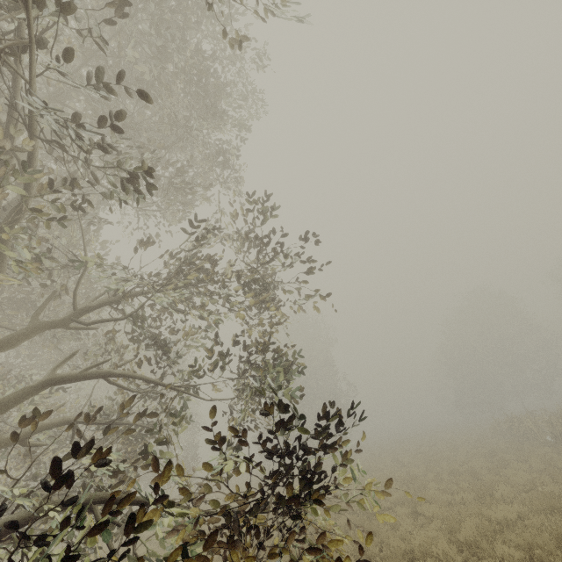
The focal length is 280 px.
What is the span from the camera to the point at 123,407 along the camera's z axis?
4.41m

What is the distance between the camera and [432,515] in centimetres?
951

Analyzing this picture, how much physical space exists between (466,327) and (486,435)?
70.1ft

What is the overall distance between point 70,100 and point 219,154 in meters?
4.53

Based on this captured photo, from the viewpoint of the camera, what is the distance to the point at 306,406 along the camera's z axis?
33.0m

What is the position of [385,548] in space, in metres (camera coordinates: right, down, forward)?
(3.04, 7.74, 8.13)

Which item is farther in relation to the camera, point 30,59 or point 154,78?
point 154,78

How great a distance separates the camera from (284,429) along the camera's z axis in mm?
3398

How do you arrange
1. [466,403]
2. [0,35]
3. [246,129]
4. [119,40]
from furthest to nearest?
[466,403] → [246,129] → [119,40] → [0,35]

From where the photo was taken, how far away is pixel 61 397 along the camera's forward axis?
13.4 metres

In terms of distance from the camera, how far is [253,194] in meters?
5.56

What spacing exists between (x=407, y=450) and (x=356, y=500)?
25.5 m

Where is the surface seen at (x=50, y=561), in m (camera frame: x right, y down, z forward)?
(-1.79, 2.18, 2.18)

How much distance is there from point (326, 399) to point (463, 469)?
60.5ft

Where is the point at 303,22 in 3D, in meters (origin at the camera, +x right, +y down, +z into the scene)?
(0.30, -3.46, 3.76)

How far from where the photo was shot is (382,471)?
713 inches

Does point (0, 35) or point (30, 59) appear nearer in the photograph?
point (30, 59)

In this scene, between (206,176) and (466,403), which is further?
(466,403)

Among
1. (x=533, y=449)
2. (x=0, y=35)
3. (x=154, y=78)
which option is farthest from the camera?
(x=533, y=449)

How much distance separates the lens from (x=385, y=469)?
744 inches
